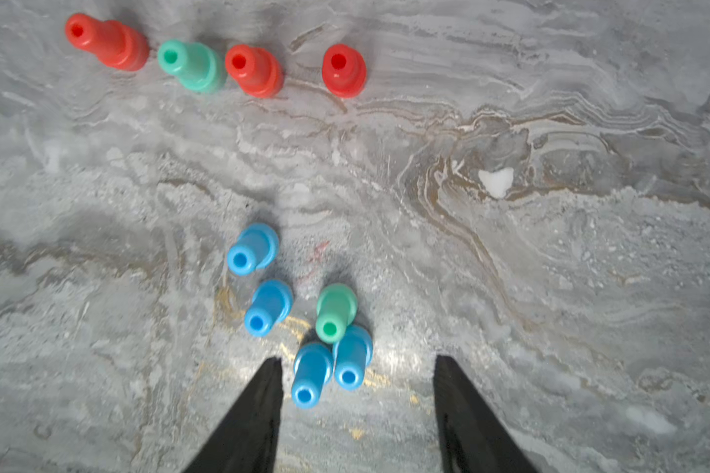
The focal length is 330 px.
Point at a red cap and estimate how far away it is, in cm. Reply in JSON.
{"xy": [113, 41], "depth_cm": 19.3}
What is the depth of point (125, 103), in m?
0.22
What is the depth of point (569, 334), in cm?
21.6
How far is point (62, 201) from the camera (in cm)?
23.0
